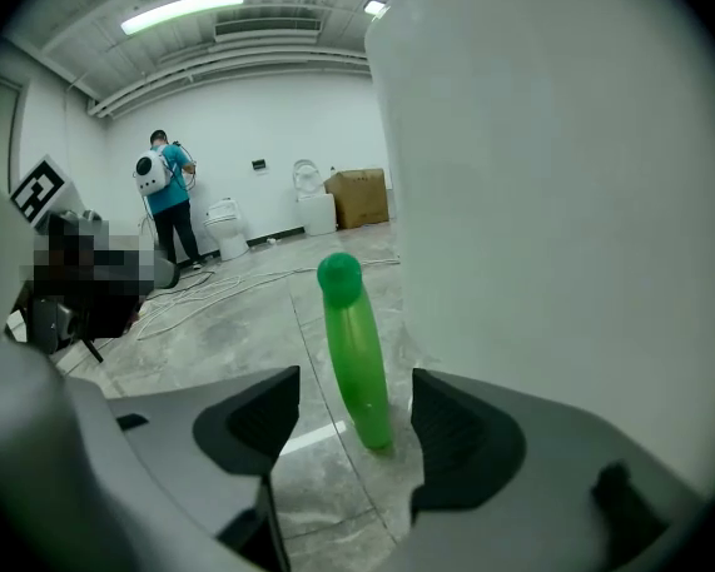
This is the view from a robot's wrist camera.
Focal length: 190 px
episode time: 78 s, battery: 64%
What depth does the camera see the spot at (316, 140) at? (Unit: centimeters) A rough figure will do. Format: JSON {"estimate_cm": 230}
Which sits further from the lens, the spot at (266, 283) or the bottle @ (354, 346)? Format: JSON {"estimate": "spot at (266, 283)"}
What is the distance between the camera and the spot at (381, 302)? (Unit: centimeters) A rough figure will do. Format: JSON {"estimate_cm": 53}
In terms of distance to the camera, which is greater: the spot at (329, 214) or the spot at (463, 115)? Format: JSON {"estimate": "spot at (329, 214)"}
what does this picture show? A wrist-camera view of an open gripper with a green bottle-like object between its fingers, in a room with toilets and a person in the background.
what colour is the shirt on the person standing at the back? The shirt is blue, leaning towards teal.
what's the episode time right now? 78 s
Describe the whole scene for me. A gripper's two dark fingertips are open around a green bottle-shaped object, with a large smooth pale surface filling the right side. Behind it is a white-walled room with a grey tiled floor, cables on the ground, toilets and a cardboard box along the back wall. Someone wearing a white backpack-like unit stands near the wall with their back to the camera.
